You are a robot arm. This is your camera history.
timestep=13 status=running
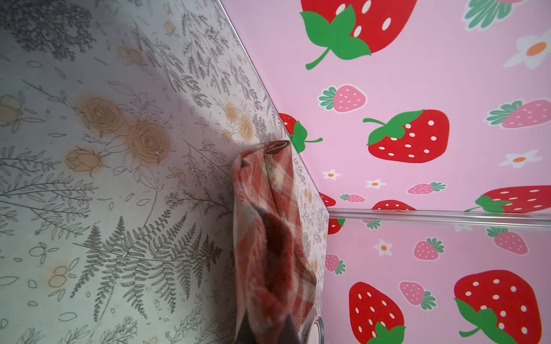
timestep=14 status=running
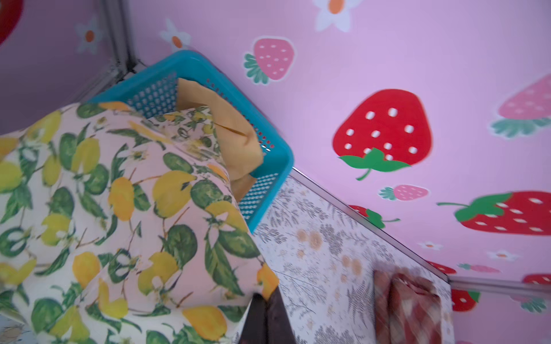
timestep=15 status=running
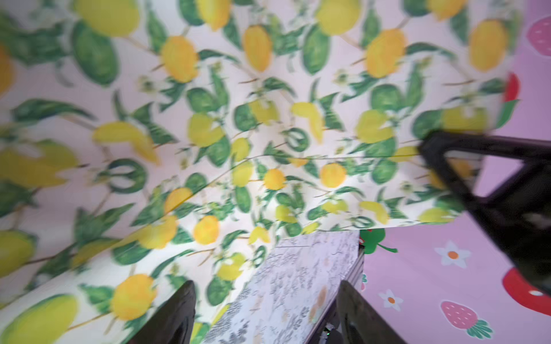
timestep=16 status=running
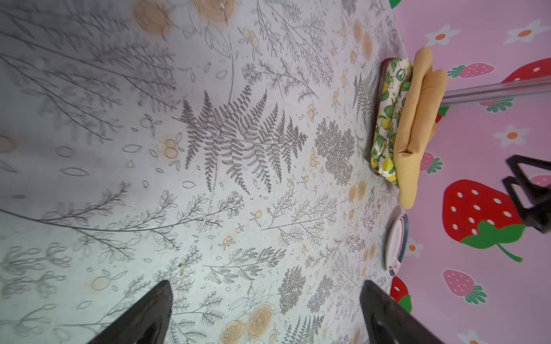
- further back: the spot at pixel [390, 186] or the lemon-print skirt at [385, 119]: the spot at pixel [390, 186]
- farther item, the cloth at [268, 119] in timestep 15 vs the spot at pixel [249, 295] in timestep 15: the spot at pixel [249, 295] in timestep 15
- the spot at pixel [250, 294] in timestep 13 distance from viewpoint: 8.1 cm
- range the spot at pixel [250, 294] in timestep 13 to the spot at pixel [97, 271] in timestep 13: 15.6 cm
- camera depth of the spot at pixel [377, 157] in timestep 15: 15.5 cm
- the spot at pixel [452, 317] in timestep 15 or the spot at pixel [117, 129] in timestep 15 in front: the spot at pixel [117, 129] in timestep 15
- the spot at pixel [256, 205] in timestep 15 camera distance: 18.7 cm
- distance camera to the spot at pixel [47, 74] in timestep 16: 10.3 cm
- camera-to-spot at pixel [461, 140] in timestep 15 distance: 12.4 cm
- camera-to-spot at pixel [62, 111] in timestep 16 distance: 10.8 cm
